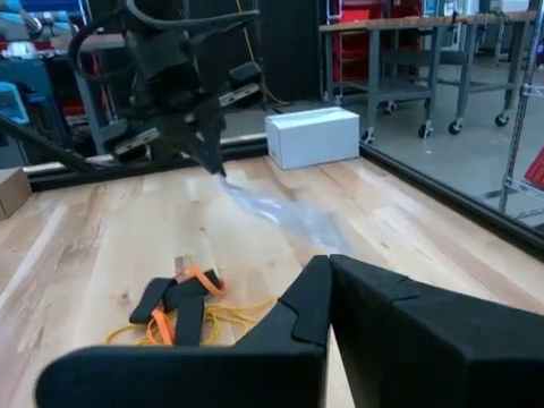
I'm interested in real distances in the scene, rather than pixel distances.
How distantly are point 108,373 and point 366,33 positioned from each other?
4562 millimetres

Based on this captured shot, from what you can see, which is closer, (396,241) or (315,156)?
(396,241)

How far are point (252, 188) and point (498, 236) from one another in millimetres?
355

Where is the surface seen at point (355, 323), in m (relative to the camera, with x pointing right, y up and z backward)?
(0.019, -0.027, -0.081)

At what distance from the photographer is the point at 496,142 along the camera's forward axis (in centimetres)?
296.8

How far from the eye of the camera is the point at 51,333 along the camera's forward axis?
333mm

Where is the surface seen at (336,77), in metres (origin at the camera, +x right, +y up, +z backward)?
(0.716, 1.405, -4.043)

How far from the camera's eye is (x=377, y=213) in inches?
18.99

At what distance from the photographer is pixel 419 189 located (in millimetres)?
539

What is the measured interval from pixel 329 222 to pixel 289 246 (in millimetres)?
73

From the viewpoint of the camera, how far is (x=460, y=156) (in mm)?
2741

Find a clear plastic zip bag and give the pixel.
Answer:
[290, 221]

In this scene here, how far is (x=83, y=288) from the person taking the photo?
39.3cm

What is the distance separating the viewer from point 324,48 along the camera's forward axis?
13.145 feet

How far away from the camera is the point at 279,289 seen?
358mm

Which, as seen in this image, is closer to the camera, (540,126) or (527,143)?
(527,143)

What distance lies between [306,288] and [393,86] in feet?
12.391

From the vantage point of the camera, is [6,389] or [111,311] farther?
[111,311]
